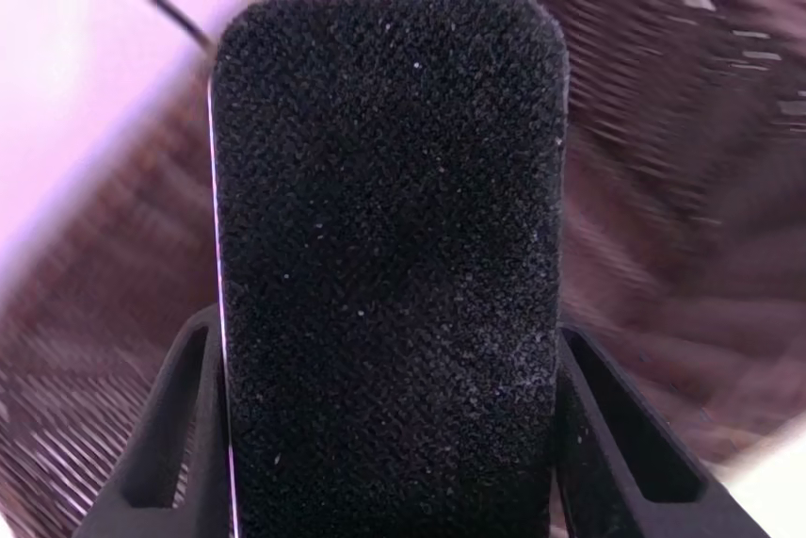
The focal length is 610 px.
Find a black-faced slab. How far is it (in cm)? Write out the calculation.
Location: (392, 284)
Edge pixels: (222, 334), (557, 334)
Size in the image = 557 − 222 = 335 px
True size ≈ 5.5 cm
Distance from the camera = focal length × true size ÷ size in the image = 610 × 5.5 ÷ 335 = 10.0 cm
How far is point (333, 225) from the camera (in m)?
0.094
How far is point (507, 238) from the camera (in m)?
0.093
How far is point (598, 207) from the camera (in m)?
0.243
